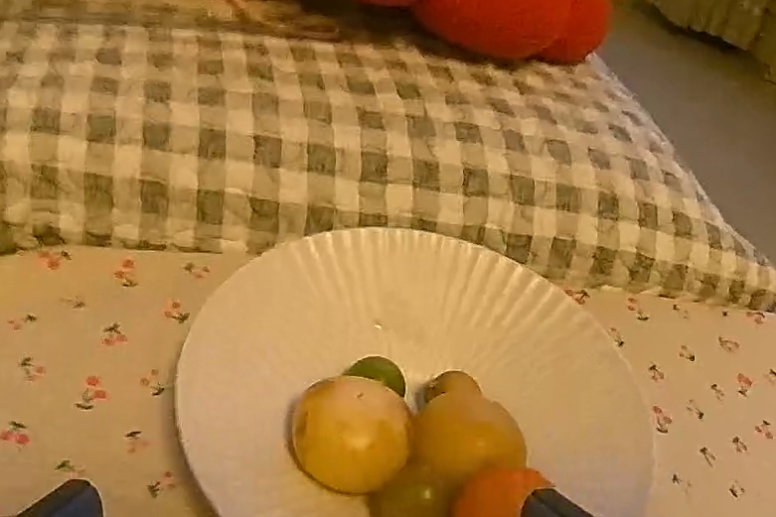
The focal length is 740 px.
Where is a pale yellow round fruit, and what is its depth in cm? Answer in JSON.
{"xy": [352, 436], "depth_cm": 28.4}
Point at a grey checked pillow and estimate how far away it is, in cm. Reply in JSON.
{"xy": [295, 143], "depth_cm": 40.0}
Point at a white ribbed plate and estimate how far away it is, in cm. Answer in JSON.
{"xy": [434, 282], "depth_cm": 37.4}
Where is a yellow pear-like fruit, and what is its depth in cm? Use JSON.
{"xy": [464, 431], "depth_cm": 28.6}
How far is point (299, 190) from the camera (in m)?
0.399
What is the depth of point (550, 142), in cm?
43.9
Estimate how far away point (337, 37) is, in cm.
48.6
